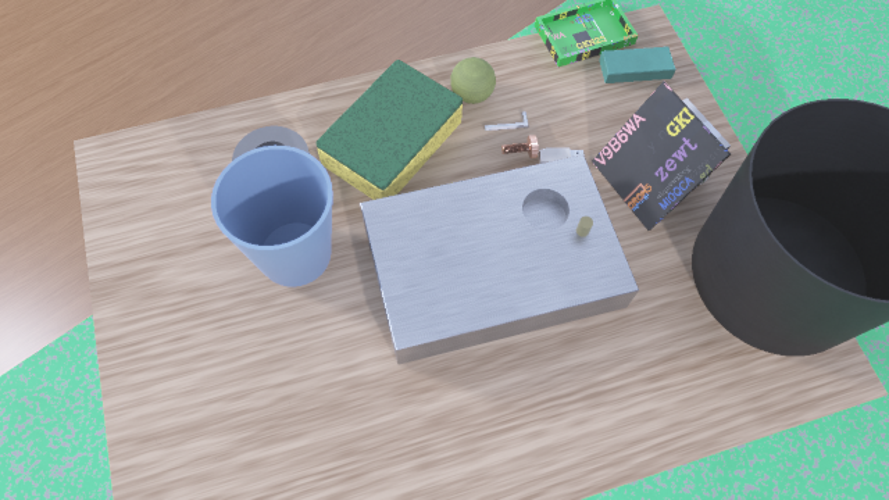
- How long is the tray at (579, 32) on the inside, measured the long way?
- 7.4cm
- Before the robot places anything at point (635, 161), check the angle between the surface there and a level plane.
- 57°
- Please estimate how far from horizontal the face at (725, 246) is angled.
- 87°
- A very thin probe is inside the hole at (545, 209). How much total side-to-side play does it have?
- 3.7cm
